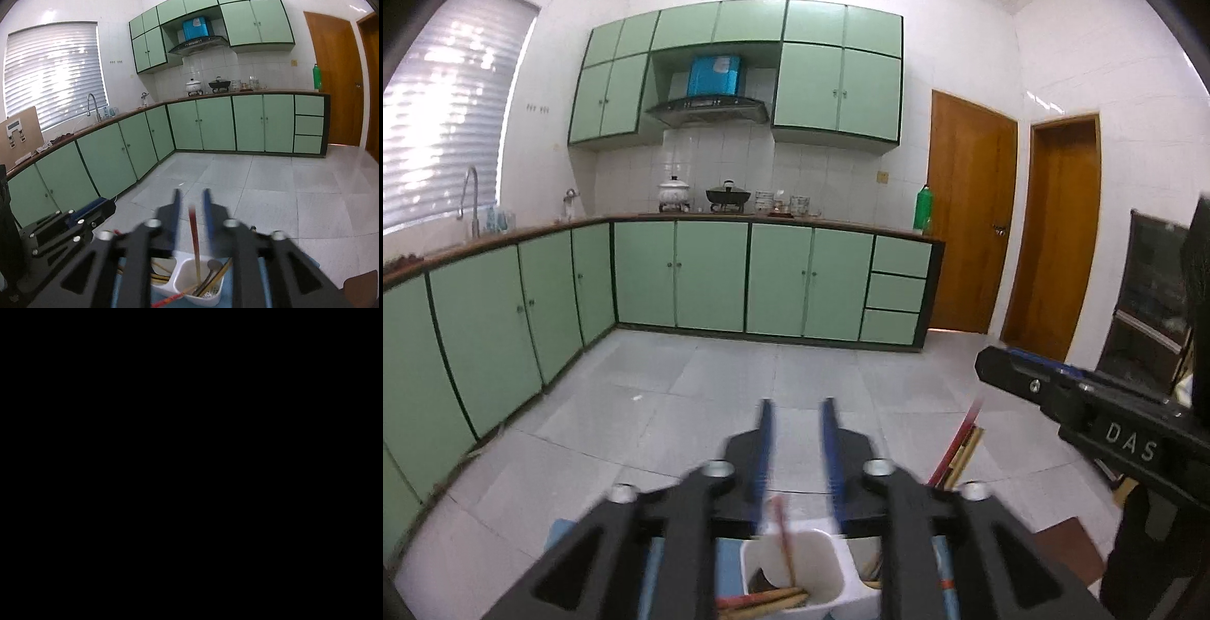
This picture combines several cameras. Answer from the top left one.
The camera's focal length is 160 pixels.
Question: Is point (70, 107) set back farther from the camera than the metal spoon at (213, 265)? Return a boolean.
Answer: true

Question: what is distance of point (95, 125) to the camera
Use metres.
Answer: about 1.250 m

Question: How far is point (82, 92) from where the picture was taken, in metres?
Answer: about 1.508 m

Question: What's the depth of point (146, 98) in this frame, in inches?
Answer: about 92.9 in

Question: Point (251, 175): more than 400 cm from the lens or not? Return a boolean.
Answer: false

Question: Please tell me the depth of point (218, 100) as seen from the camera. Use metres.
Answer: about 1.754 m

